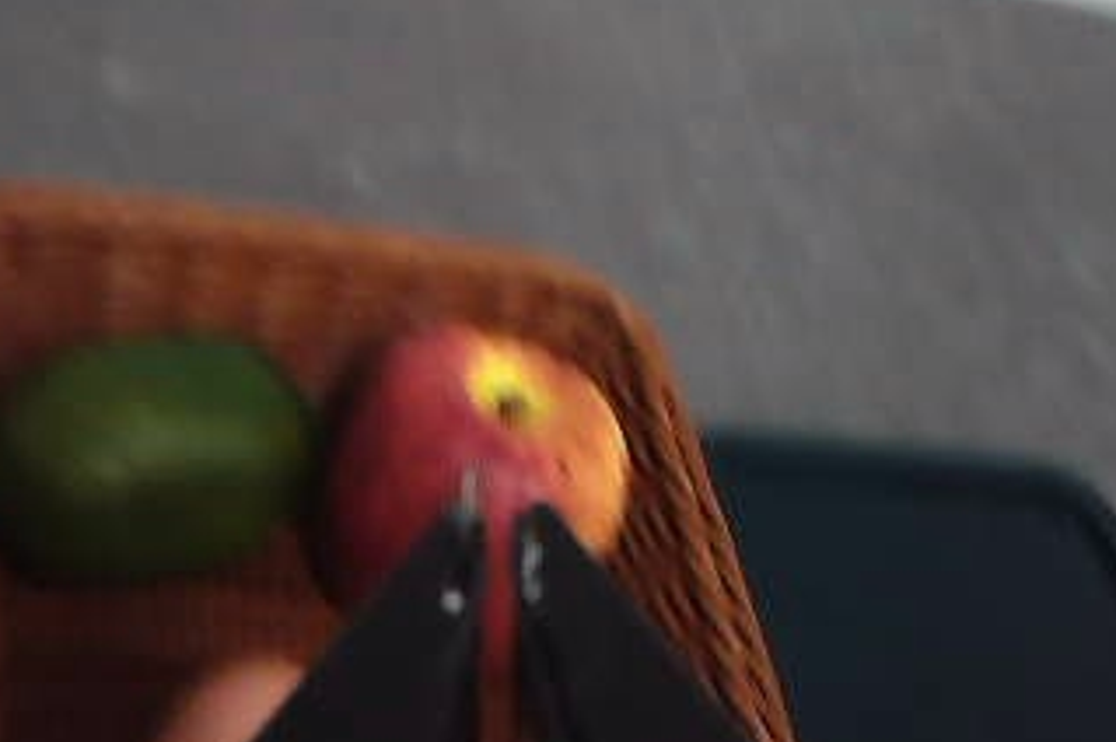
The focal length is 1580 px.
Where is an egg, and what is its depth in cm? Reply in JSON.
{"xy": [229, 705], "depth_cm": 32.5}
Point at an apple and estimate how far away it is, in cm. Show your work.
Position in the image: (453, 404)
Edges: (339, 436), (614, 542)
Span in pixels = √((614 - 339)² + (542 - 436)²) = 295 px
True span ≈ 6.8 cm
Depth = focal length × true span / span in pixels = 1580 × 6.8 / 295 = 36.4 cm
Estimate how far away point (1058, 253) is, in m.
0.663
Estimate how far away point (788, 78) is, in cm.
69.1
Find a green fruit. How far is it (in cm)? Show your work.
Position in the image: (134, 460)
Edges: (130, 340), (146, 574)
Span in pixels = √((146 - 130)² + (574 - 340)²) = 235 px
True span ≈ 5.2 cm
Depth = focal length × true span / span in pixels = 1580 × 5.2 / 235 = 35.0 cm
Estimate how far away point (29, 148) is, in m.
0.490
